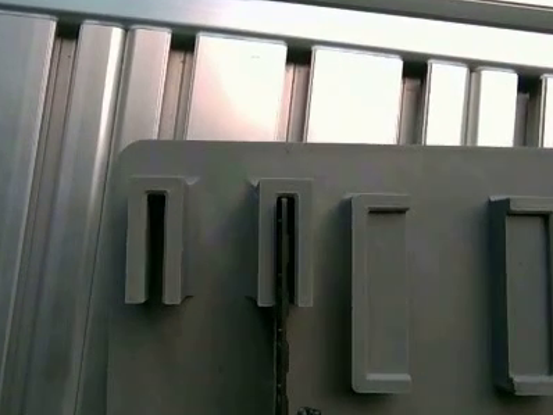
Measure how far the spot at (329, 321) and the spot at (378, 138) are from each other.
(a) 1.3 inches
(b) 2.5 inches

b

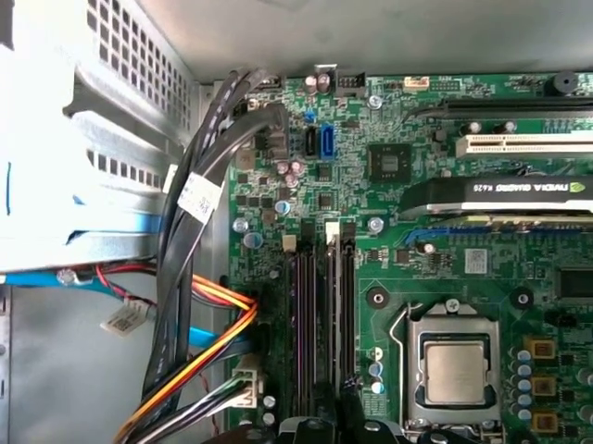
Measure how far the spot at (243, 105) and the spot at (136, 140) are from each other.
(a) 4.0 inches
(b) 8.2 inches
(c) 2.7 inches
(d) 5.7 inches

c

